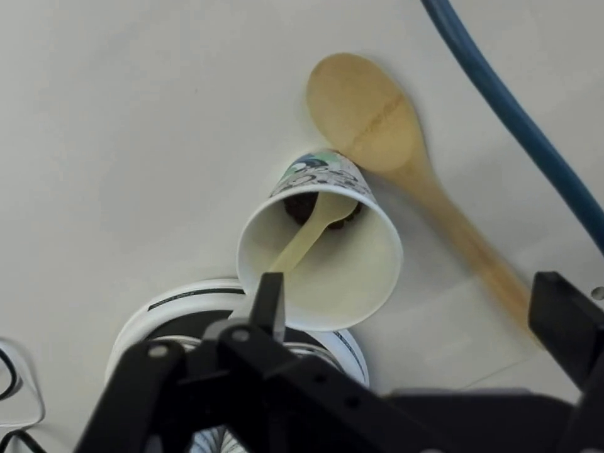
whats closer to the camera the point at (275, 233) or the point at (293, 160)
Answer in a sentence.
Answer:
Of the point at (275, 233) and the point at (293, 160), the one in front from the camera's view is the point at (275, 233).
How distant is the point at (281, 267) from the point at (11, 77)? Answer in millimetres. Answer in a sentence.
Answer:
Between the point at (11, 77) and the point at (281, 267), the distance is 227 mm.
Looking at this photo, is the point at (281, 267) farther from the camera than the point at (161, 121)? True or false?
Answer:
False
